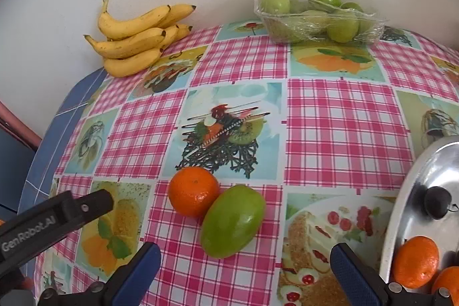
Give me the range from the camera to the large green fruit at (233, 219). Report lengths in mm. It's roughly 127 millimeters from the lens.
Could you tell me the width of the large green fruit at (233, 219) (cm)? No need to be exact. Something like 3 centimeters.
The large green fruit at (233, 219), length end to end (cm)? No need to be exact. around 5 centimeters
